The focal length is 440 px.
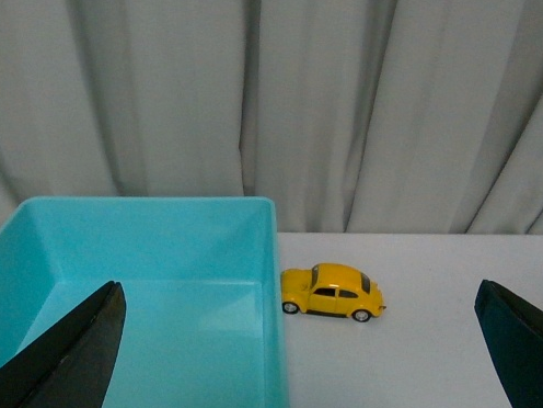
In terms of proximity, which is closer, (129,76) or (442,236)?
(129,76)

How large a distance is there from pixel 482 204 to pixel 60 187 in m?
0.500

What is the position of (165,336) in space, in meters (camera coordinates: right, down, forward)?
(-0.099, 0.123, 0.408)

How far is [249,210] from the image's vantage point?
42.2 cm

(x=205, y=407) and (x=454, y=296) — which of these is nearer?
(x=205, y=407)

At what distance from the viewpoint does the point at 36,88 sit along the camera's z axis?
0.420 meters

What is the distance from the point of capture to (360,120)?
1.524ft

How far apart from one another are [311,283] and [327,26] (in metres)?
0.241

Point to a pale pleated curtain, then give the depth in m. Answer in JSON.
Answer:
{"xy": [234, 55], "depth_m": 0.407}

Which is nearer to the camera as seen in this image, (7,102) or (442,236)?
(7,102)

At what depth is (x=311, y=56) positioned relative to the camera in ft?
1.358

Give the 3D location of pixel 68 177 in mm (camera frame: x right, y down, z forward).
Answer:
(-232, -31, 488)

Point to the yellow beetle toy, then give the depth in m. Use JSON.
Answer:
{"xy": [332, 293], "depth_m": 0.421}

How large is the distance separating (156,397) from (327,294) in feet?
0.577

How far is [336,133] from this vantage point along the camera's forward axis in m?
0.466

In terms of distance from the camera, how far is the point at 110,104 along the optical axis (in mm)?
453

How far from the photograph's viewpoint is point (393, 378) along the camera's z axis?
0.382 meters

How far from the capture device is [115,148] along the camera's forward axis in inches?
19.04

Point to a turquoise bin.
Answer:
(274, 363)

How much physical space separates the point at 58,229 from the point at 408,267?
37.8 centimetres
